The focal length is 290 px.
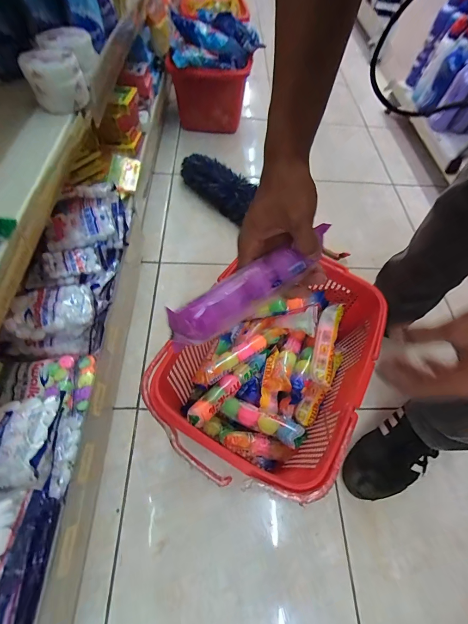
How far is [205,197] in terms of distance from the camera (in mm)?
906

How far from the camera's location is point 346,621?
0.468 m

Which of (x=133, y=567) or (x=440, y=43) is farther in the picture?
(x=440, y=43)

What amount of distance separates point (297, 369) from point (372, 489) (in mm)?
247

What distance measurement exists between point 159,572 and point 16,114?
853 millimetres

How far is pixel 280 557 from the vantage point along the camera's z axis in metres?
0.504

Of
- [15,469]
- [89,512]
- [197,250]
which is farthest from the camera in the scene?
[197,250]

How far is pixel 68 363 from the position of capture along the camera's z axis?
475 mm

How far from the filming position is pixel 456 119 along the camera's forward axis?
989 mm

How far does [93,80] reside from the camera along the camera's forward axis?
0.524 metres

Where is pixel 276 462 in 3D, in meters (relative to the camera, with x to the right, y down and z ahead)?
(0.079, 0.280, 0.542)

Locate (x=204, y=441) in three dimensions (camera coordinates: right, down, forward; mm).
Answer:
(-42, 180, 407)

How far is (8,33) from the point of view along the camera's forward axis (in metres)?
0.484

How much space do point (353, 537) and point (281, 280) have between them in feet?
1.680

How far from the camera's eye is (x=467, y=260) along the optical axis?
519 millimetres

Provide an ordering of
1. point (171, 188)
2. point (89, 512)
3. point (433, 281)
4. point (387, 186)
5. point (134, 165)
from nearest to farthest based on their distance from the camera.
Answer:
point (89, 512) → point (433, 281) → point (134, 165) → point (171, 188) → point (387, 186)

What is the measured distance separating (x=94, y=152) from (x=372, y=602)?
109.2 cm

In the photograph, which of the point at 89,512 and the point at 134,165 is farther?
the point at 134,165

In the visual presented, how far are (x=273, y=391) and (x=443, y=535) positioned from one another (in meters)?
0.400

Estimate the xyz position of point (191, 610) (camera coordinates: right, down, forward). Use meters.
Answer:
(-0.067, 0.471, 0.460)

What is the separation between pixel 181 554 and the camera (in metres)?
0.499

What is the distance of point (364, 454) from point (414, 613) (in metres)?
0.243

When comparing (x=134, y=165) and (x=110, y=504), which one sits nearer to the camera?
(x=110, y=504)
